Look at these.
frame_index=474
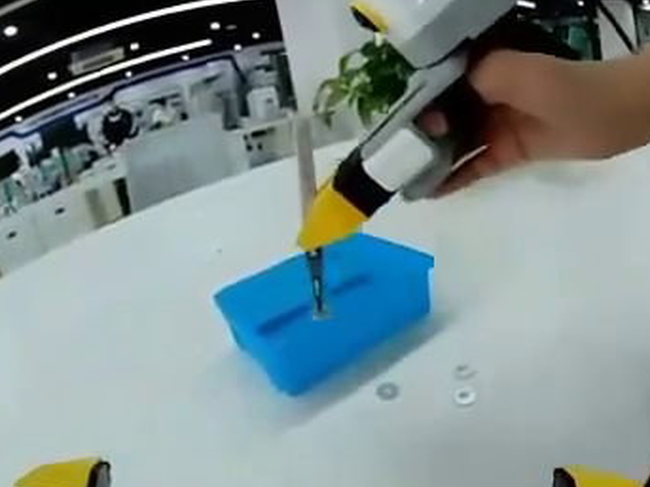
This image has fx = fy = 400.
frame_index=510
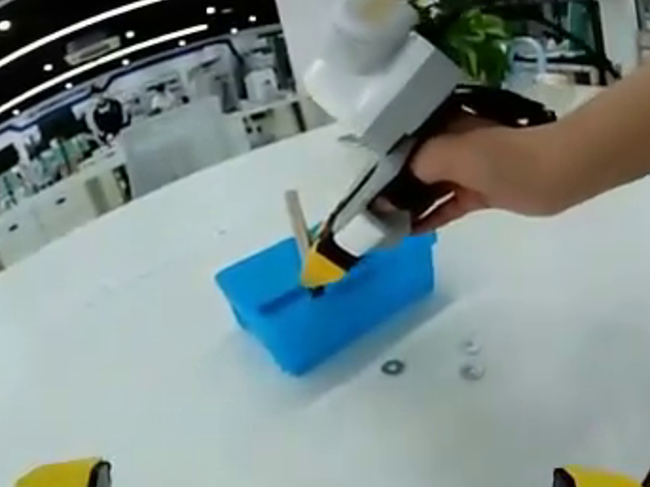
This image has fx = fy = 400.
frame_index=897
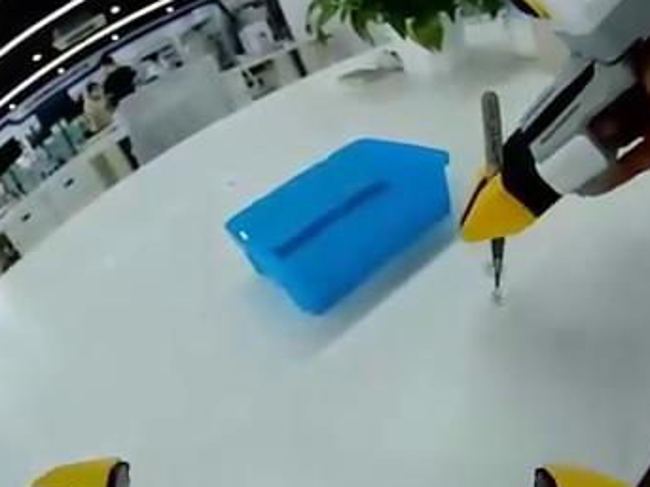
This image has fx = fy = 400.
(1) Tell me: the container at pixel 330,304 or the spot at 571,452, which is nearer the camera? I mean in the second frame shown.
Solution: It looks like the spot at 571,452 is nearer.
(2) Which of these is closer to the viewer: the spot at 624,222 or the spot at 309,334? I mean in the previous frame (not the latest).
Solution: Closer: the spot at 309,334
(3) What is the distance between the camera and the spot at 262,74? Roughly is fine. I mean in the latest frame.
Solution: 3750 millimetres.
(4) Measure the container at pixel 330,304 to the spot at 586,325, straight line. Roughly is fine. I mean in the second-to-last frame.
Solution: My estimate is 202 millimetres.
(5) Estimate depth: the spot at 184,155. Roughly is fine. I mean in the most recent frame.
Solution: Around 887 millimetres.
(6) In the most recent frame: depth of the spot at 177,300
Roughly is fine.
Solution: Estimated at 386 millimetres.
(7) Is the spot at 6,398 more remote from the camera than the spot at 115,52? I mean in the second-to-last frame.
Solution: no
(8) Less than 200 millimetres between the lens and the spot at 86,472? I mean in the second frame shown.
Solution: yes
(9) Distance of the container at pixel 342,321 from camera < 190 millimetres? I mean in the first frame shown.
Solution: no
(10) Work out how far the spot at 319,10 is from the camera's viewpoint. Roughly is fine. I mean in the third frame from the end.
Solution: It's roughly 2962 millimetres from the lens.
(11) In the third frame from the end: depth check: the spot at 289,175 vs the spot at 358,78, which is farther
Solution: The spot at 289,175 is deeper.
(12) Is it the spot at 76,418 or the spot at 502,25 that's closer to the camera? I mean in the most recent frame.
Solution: I'd say the spot at 76,418.
